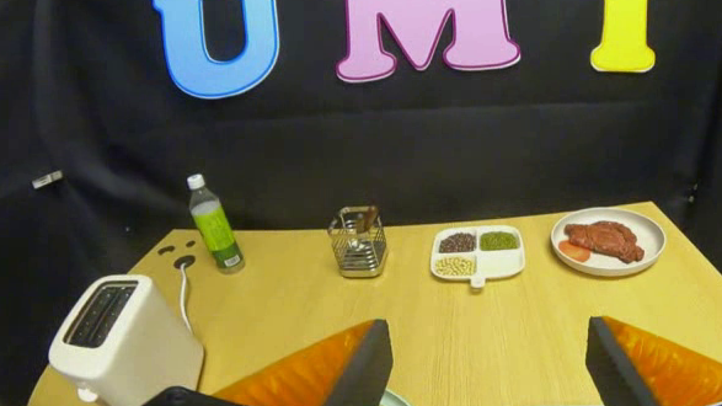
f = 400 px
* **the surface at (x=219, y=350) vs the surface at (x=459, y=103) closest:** The surface at (x=219, y=350).
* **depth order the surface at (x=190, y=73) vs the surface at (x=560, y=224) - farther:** The surface at (x=190, y=73).
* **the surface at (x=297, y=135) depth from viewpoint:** 0.849 metres.
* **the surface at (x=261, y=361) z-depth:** 0.537 metres.
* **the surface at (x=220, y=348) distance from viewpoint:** 0.571 metres.
